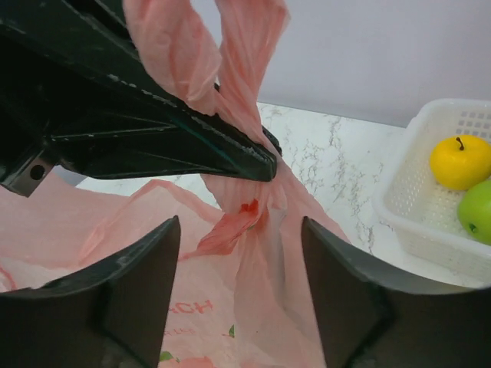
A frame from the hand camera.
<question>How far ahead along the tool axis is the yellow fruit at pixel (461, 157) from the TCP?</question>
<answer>21.3 centimeters</answer>
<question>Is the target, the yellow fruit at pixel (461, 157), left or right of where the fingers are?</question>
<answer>Right</answer>
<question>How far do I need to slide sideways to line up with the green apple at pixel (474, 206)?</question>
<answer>28.3 centimeters to the right</answer>
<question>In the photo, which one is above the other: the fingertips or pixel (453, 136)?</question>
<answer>Pixel (453, 136)</answer>
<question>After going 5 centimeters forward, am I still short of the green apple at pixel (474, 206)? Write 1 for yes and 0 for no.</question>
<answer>1</answer>
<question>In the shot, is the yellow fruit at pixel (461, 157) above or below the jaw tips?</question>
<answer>Above</answer>
